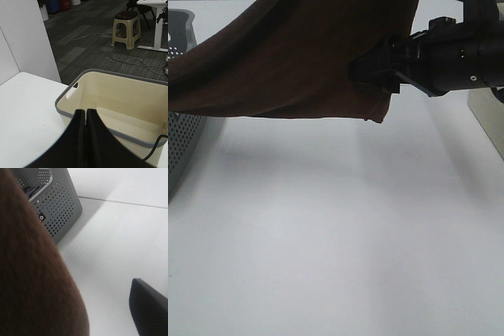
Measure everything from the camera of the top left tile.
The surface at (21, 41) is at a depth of one hundred twenty-one centimetres.
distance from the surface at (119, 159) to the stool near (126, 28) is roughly two hundred ninety centimetres
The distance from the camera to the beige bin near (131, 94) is sixty-nine centimetres.
